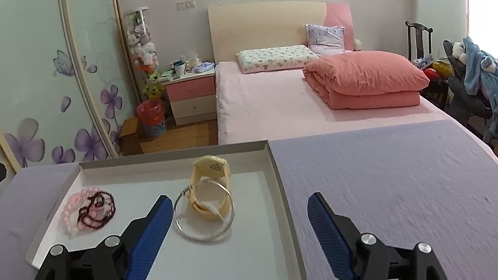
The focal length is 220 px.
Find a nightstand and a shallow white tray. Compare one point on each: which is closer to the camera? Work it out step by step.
Nightstand: pixel (192, 94), depth: about 182.9 cm
Shallow white tray: pixel (255, 265), depth: about 18.0 cm
Comparison: 18.0 < 182.9
Closer to the camera: shallow white tray
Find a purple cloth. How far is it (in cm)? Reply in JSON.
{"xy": [411, 184], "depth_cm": 22.6}
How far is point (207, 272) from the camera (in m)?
0.18
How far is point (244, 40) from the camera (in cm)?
187.7
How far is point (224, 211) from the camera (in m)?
0.23
